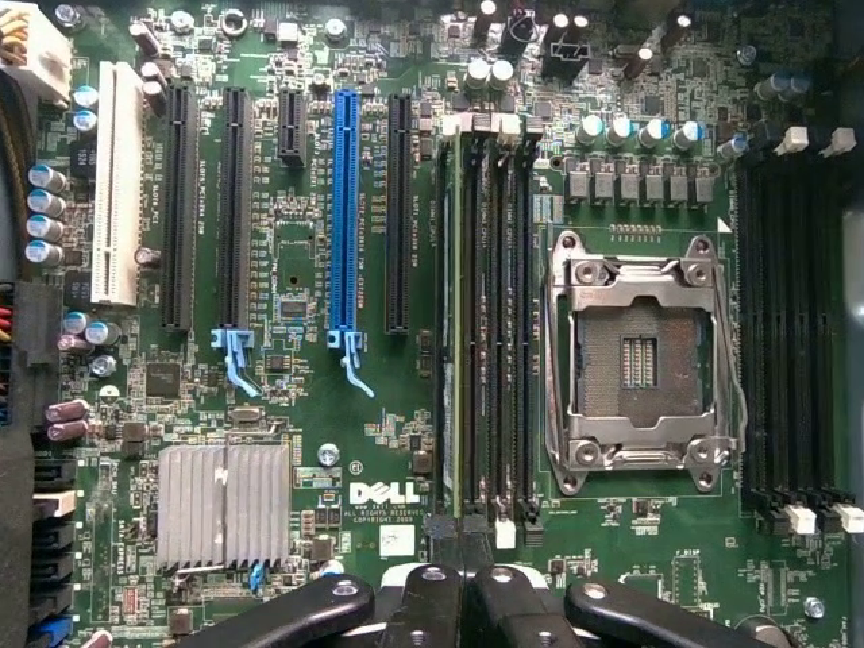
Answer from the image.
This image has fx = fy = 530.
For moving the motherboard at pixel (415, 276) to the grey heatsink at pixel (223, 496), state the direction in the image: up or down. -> Down
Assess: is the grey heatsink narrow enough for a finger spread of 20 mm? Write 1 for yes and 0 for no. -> 0
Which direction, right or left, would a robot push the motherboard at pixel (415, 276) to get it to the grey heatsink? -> Left
